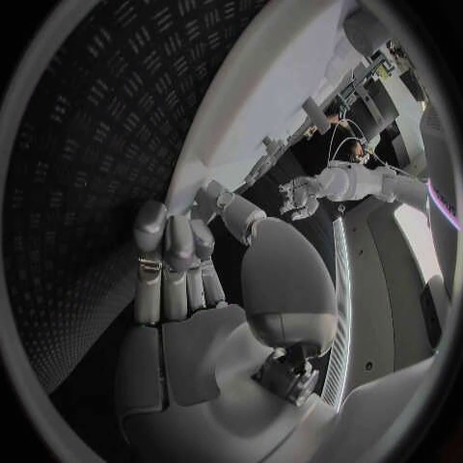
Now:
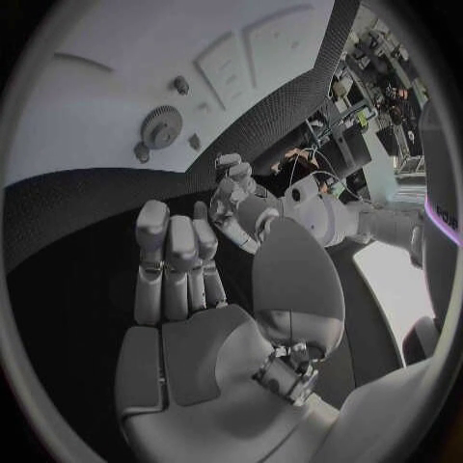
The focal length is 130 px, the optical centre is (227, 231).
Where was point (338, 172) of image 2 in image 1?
[369, 131]
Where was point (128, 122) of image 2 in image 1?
[247, 172]
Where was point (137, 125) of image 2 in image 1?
[249, 171]
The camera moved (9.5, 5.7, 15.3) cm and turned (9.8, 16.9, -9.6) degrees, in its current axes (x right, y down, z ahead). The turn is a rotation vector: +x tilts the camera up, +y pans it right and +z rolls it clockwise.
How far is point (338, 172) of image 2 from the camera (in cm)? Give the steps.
Same point in image 1: (369, 131)
Lens distortion: too large to triangulate
Depth ~ 83.8 cm
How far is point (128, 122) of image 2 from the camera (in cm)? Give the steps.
Same point in image 1: (247, 172)
Lens distortion: too large to triangulate
Depth ~ 10.8 cm
